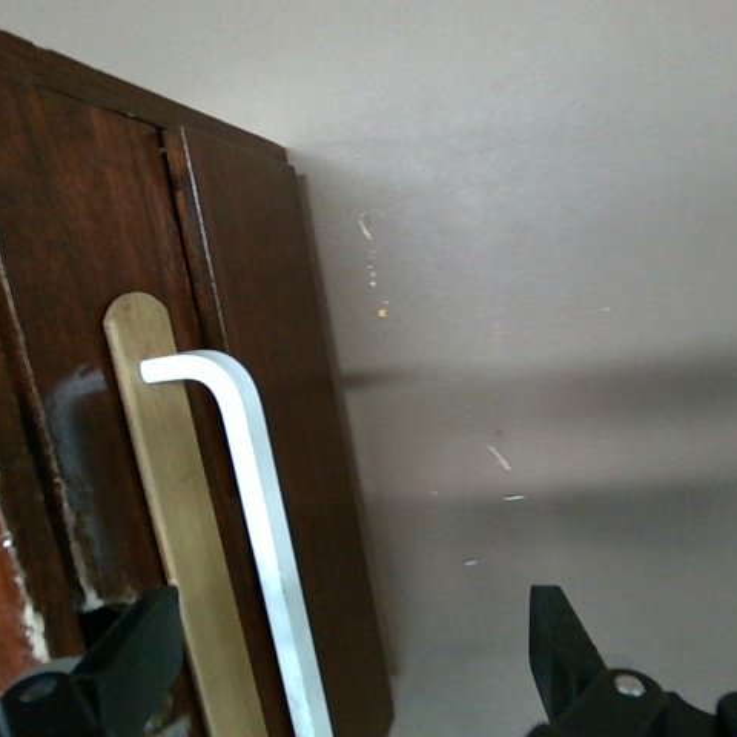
How long is a straight line from the fingertips to the white handle?
=> About 77 mm
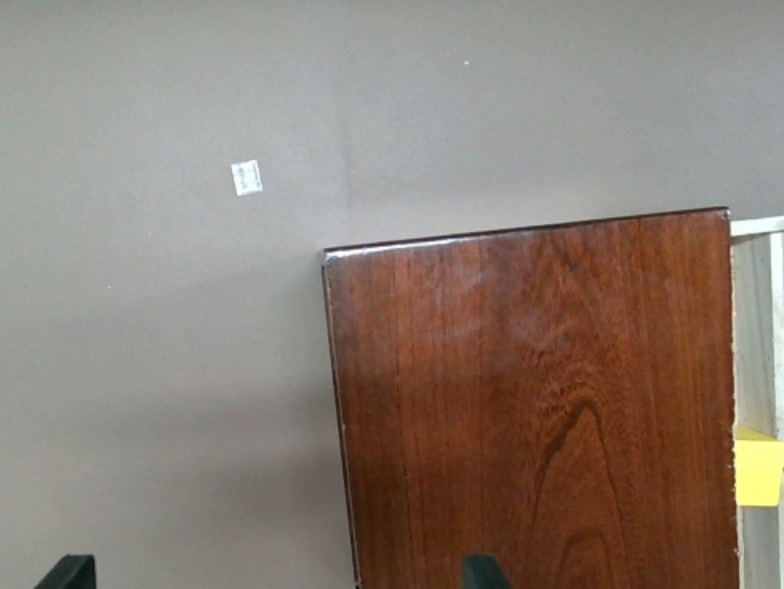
How long is a straight line from the fingertips to the yellow block?
=> About 439 mm
